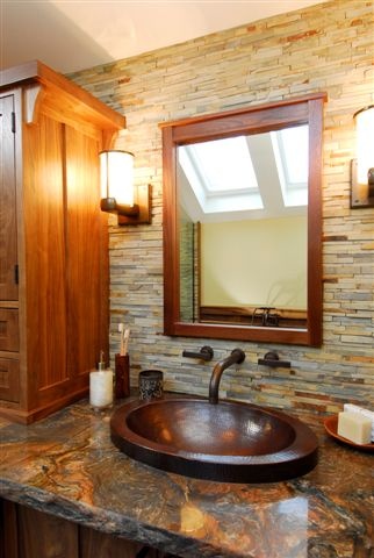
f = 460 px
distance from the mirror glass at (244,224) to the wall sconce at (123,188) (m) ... 0.42
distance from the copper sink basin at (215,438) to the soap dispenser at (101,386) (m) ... 0.38
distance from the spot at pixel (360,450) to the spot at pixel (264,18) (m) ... 1.26
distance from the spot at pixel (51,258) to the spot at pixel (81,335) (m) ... 0.29
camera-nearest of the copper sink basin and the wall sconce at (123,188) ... copper sink basin
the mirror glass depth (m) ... 1.49
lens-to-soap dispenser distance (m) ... 1.42
